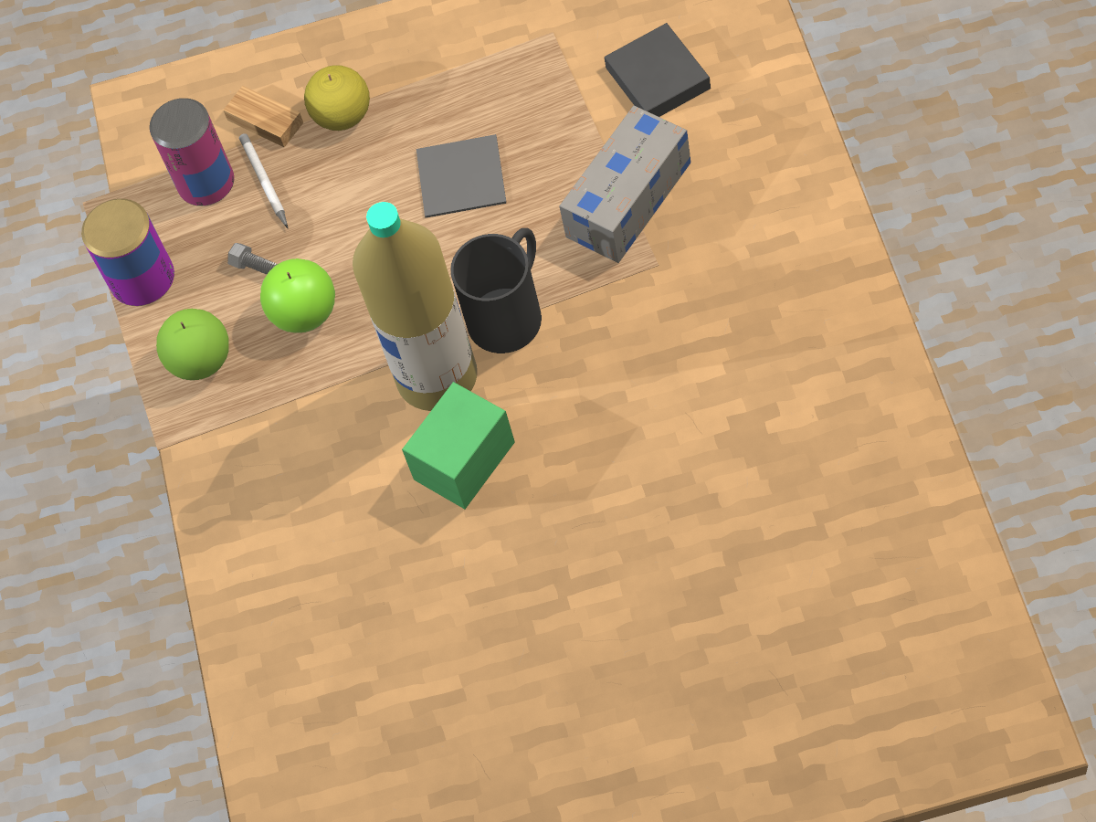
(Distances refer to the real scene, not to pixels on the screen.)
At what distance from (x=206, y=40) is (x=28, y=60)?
0.299 metres

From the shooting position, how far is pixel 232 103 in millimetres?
2609

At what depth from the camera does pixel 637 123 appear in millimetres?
2473

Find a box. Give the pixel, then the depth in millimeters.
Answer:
(458,445), 2307 millimeters

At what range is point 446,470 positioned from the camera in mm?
2295

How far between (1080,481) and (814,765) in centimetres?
114.1

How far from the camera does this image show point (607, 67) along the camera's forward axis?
2.582 metres

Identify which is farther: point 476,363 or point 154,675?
point 154,675

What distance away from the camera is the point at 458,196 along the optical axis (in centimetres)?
253.0

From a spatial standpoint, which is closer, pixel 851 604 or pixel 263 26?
pixel 851 604

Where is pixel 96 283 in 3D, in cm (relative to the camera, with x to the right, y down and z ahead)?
(-69.9, -19.7, 354.2)

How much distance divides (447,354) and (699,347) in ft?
0.897

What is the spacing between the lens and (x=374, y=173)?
256.3 centimetres

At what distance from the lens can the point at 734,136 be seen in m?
2.528

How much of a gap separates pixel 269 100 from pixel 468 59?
0.231 metres

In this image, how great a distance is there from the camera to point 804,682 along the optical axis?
221.9 centimetres

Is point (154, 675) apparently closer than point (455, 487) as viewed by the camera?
No

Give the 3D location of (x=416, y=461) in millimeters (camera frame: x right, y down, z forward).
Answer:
(-133, 51, 2317)
